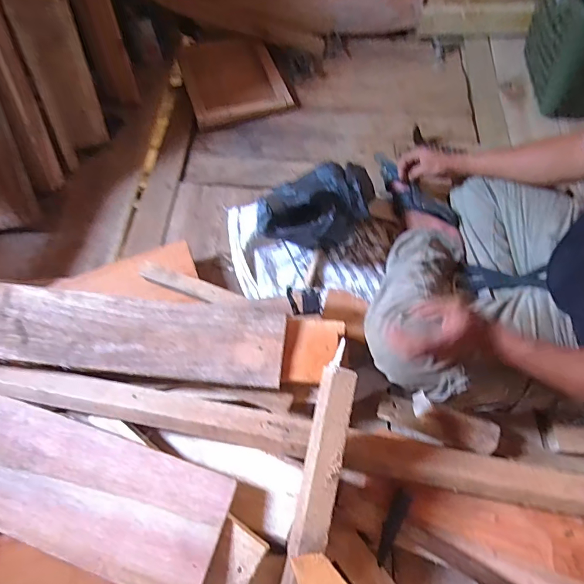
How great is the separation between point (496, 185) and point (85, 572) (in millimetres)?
1028

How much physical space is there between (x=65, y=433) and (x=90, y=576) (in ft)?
0.71

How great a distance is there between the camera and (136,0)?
3.680 ft

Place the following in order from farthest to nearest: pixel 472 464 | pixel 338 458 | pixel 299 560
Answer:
pixel 472 464 → pixel 338 458 → pixel 299 560

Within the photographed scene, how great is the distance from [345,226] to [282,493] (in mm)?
544

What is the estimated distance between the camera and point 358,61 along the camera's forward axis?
4.145 ft

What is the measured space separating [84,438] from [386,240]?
0.75 metres

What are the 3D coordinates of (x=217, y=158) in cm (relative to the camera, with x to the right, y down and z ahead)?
(-20.1, -36.4, 110.1)

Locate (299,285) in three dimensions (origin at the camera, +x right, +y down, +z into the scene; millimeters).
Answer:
(18, -15, 927)

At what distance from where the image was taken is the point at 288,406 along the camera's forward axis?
0.70m

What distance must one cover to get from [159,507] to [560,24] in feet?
4.47

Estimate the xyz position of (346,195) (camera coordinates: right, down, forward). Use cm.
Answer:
(11.6, -20.4, 85.9)

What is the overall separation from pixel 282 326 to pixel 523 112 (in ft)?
3.28

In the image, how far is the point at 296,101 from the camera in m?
1.17

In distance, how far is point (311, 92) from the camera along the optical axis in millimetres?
1186

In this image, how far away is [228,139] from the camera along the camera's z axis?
112.8cm

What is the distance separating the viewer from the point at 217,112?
1.13 meters

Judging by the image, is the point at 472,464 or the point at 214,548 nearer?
the point at 214,548

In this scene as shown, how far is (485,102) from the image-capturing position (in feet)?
3.95

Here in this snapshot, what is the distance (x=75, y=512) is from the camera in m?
0.62

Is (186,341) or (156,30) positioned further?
(156,30)

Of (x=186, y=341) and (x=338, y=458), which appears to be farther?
(x=186, y=341)

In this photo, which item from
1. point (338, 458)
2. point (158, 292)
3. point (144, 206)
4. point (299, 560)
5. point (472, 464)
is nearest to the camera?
point (299, 560)
